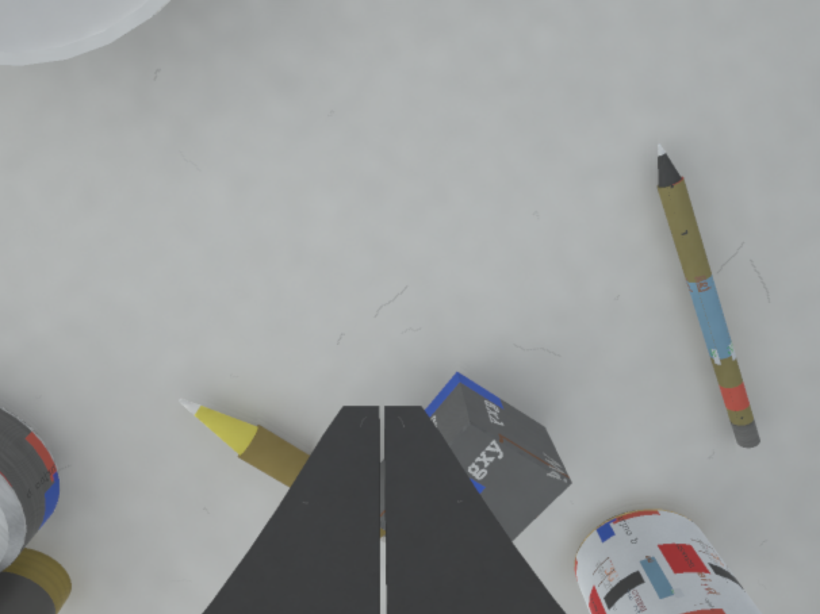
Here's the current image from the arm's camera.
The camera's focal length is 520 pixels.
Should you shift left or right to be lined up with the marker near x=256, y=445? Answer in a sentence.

With the gripper as reference, the marker near x=256, y=445 sits to the left.

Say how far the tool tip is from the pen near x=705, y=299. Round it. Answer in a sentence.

The distance from the fingertips to the pen near x=705, y=299 is 0.17 m.

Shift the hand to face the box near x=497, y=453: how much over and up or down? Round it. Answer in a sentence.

The planar move that aligns the end effector with the box near x=497, y=453 is 0.04 m to the right and 0.06 m down.

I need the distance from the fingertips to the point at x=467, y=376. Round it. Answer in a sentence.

The gap from the gripper tips to the point at x=467, y=376 is around 0.13 m.

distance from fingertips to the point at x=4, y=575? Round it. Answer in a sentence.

Measured from the fingertips, the point at x=4, y=575 is 0.26 m away.

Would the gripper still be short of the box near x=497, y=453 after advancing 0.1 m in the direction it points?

no

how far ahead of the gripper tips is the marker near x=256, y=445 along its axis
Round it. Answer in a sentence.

The approach depth from the fingertips to the marker near x=256, y=445 is about 0.10 m.

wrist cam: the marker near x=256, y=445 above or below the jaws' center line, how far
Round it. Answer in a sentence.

The gripper's vertical error to the marker near x=256, y=445, expressed in its own frame, is 0.08 m down.

